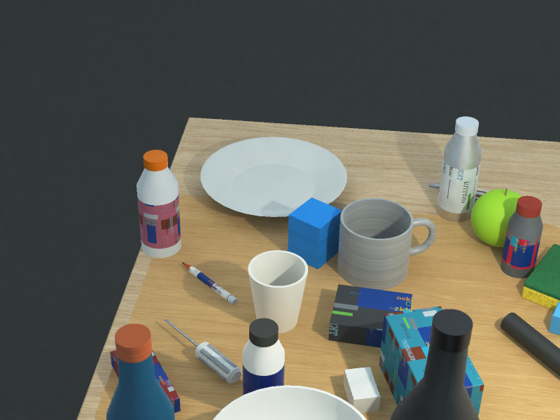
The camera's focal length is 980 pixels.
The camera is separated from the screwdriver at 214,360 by 109.4 centimetres.
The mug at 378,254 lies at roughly 119.7 centimetres from the camera.
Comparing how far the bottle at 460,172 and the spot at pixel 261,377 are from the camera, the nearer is the spot at pixel 261,377.
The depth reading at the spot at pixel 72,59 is 310.6 centimetres.
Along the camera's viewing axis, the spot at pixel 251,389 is 102.4 centimetres out.
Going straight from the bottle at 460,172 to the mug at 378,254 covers 19.3 centimetres.
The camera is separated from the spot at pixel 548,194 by 141.2 centimetres.
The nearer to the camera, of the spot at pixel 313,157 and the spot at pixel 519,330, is the spot at pixel 519,330.
